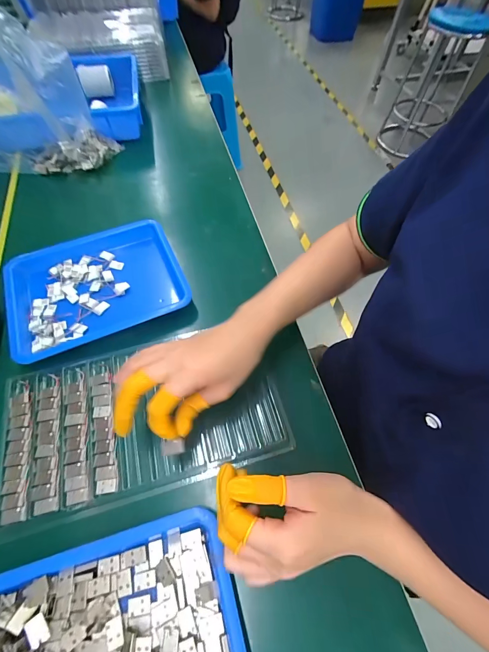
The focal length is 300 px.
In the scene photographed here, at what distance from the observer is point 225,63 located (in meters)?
1.467

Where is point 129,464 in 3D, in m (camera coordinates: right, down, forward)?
(-0.116, 0.140, 0.301)

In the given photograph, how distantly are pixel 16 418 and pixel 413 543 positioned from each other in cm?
38.4

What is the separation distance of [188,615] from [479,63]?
2.639 meters

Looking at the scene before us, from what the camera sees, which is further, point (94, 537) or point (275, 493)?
point (94, 537)

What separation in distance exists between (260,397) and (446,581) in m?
0.219

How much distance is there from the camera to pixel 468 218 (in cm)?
18.9

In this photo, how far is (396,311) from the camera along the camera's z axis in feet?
0.762

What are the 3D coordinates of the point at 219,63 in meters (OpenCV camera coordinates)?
(-0.121, -1.272, 1.450)

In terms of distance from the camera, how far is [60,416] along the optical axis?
322 millimetres

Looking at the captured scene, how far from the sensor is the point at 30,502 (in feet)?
0.925

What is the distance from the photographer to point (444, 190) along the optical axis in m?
0.205

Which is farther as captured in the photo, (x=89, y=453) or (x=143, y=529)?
(x=89, y=453)

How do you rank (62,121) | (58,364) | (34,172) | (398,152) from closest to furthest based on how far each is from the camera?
(58,364)
(62,121)
(34,172)
(398,152)

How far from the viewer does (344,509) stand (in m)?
0.220

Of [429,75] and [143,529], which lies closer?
[143,529]

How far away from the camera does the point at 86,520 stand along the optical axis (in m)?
0.281

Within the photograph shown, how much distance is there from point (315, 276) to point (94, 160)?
0.458m

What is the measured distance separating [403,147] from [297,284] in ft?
6.823

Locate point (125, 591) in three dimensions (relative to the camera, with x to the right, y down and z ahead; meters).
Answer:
(-0.100, 0.223, 0.251)

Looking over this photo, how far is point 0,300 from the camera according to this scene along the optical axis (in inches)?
15.04

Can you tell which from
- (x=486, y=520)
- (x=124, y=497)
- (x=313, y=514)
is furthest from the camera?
(x=124, y=497)

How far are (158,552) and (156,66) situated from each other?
0.932 meters
